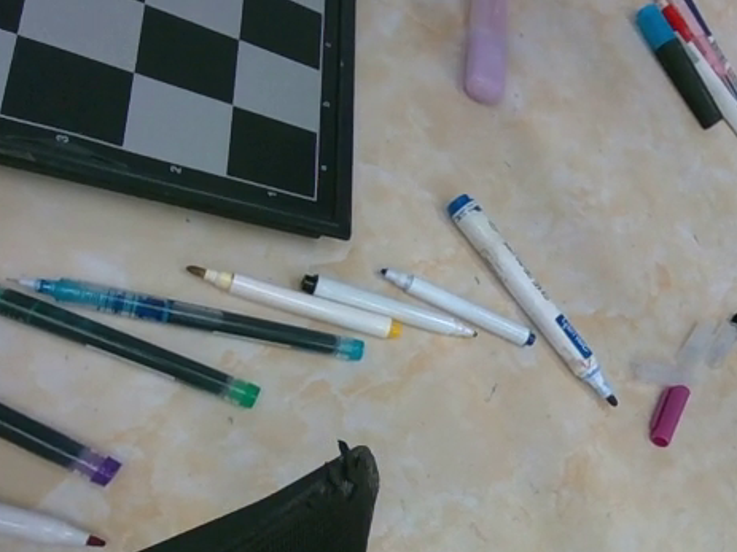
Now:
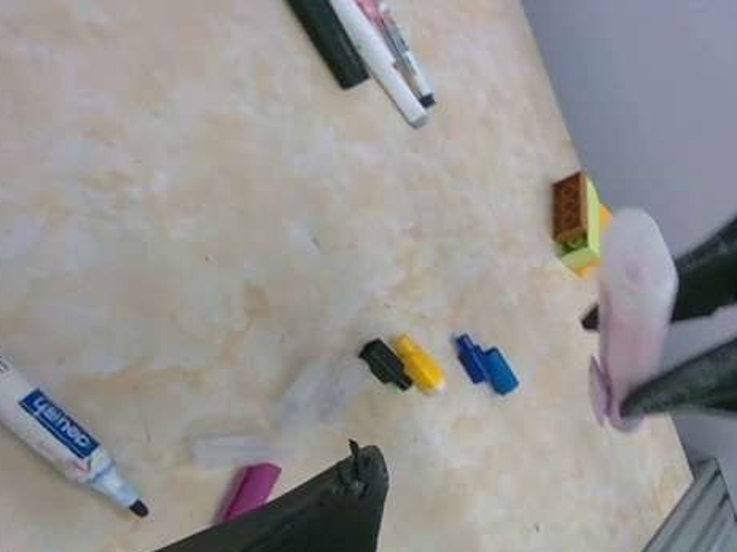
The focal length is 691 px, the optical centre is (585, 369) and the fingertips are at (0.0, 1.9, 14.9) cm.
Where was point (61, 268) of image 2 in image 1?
[561, 246]
